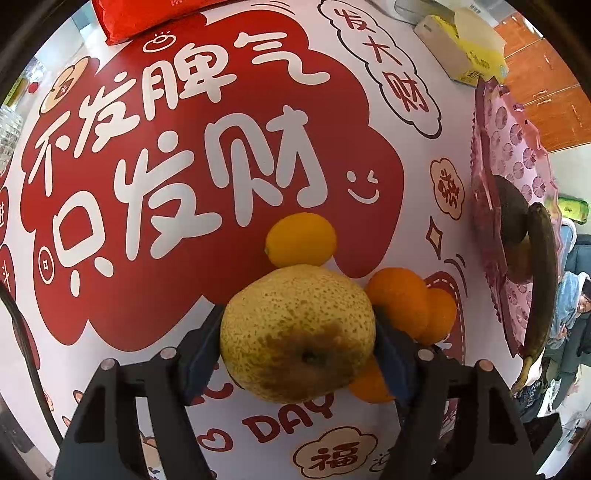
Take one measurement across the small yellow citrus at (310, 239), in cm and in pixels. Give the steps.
True size ≈ 3.6 cm
Endpoints: (265, 241), (337, 238)
Apparent size = √((337 - 265)² + (241 - 238)²) = 72 px
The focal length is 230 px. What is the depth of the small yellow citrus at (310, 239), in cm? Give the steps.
Depth = focal length × true size / apparent size = 230 × 3.6 / 72 = 11.5 cm
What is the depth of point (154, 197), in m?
0.117
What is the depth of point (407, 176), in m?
0.153
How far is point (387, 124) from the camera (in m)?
0.150
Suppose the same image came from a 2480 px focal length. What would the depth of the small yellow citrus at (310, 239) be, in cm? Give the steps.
Depth = focal length × true size / apparent size = 2480 × 3.6 / 72 = 124.0 cm
